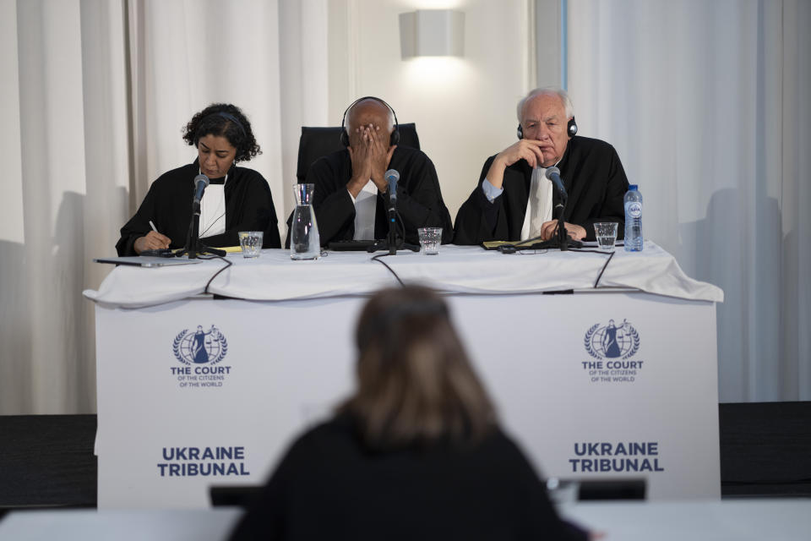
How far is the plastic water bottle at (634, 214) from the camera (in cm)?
566.0
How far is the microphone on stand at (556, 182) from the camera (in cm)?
570.7
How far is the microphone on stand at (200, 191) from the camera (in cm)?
566.8
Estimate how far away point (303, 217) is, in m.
5.582
